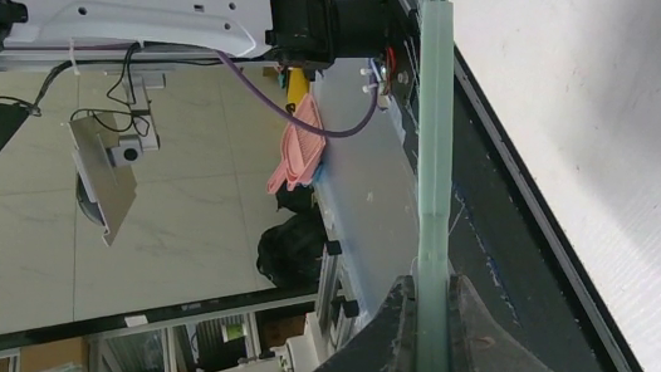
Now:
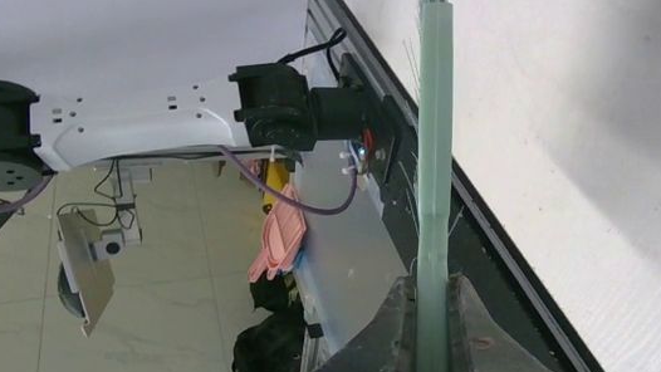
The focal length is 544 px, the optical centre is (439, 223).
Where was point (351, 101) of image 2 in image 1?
[373, 13]
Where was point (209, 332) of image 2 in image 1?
[234, 229]
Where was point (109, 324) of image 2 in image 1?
[138, 219]
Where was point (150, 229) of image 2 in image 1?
[172, 126]
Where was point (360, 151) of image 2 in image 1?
[381, 69]
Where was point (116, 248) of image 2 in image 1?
[134, 154]
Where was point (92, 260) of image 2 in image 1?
[110, 166]
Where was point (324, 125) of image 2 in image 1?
[343, 43]
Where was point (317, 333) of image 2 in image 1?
[335, 251]
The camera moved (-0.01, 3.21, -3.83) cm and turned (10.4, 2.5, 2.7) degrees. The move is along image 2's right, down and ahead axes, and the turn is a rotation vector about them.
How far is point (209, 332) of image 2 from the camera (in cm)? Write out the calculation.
In image 1: (234, 229)
Lens distortion: small
Without the rotation = (234, 229) rotated by (-10.4, -2.5, -2.7) degrees = (205, 341)
Disparity in y = 341 − 332 = 9 px, too small to triangulate
Estimated depth ≈ 292.4 cm
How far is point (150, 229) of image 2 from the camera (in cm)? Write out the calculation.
In image 1: (172, 126)
Lens distortion: small
Without the rotation = (172, 126) rotated by (-10.4, -2.5, -2.7) degrees = (144, 238)
Disparity in y = 238 − 229 = 9 px, too small to triangulate
Estimated depth ≈ 319.2 cm
